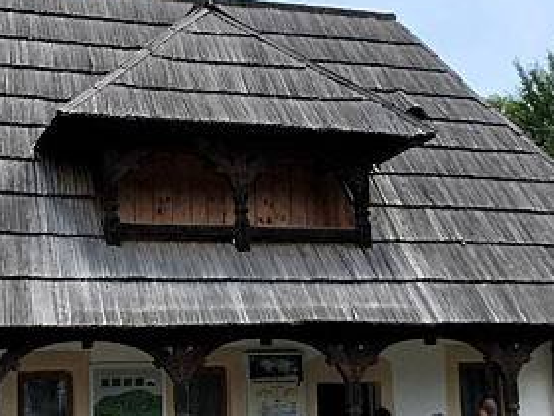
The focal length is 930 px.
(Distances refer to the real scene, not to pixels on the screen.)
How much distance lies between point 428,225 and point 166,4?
5.59m

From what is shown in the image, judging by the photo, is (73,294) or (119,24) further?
(119,24)

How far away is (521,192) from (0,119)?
22.0ft

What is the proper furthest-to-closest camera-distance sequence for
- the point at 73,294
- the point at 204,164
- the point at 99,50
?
the point at 99,50 → the point at 204,164 → the point at 73,294

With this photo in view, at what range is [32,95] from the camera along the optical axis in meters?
11.2

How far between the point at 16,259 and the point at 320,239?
11.7ft

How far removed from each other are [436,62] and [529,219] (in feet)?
13.4

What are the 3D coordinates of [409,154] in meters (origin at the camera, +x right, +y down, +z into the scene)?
(1.74, -0.69, 12.71)

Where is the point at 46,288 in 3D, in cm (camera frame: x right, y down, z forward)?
(-222, 77, 873)

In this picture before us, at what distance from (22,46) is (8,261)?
13.7 ft

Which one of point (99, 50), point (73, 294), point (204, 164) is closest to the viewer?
point (73, 294)

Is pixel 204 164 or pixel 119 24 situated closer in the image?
pixel 204 164

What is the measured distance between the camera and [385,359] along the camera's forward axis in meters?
11.4

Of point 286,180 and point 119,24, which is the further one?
point 119,24

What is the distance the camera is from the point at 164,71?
10413mm

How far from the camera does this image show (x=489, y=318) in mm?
10044

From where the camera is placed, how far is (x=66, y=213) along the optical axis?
386 inches

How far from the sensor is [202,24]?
11.8m

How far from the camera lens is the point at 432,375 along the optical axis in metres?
11.6

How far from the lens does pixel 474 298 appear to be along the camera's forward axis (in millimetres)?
10317

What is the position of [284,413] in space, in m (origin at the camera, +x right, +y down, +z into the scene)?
(0.10, 2.40, 10.76)

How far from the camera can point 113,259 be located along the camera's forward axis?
9.47m

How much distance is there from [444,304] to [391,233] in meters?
1.34
